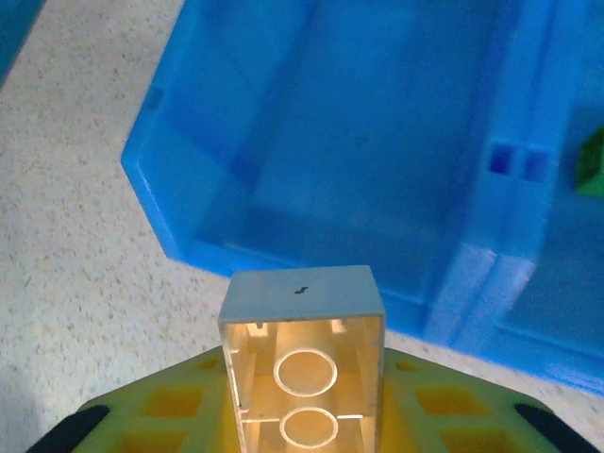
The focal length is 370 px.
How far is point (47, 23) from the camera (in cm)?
35.9
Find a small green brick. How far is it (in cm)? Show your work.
Position in the image: (588, 174)
Edges: (589, 139), (589, 195)
Size in pixels = 195 - 139 = 56 px
True size: about 3.2 cm
Depth = focal length * true size / size in pixels = 370 * 3.2 / 56 = 21.1 cm
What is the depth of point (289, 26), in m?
0.248
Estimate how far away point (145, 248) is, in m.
0.276
